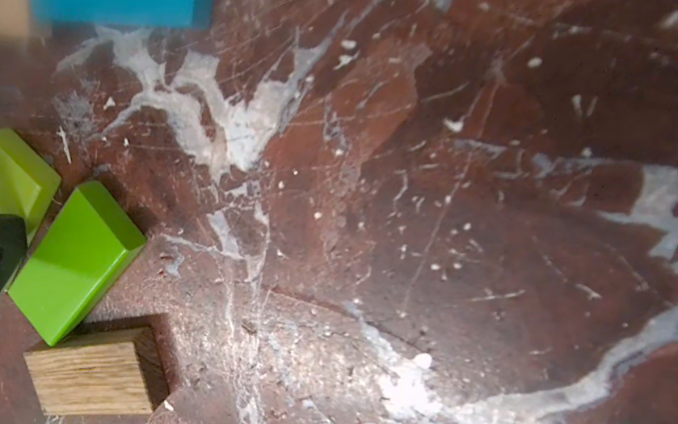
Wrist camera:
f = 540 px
Not the pixel distance, the real one: how far is the spot at pixel (195, 172) from the spot at pixel (27, 407)?
=> They're about 145 millimetres apart.
How far into the scene is the spot at pixel (352, 164), counting from the camera?
=> Looks like 177 millimetres.
Depth reading at the spot at pixel (195, 172)?
=> 187 millimetres, roughly.
Given the spot at pixel (289, 58) and the spot at pixel (27, 407), return the one farther from the camera.
=> I think the spot at pixel (27, 407).
What depth would a depth sensor at the camera report for the spot at pixel (89, 138)?
=> It's roughly 193 millimetres from the lens.
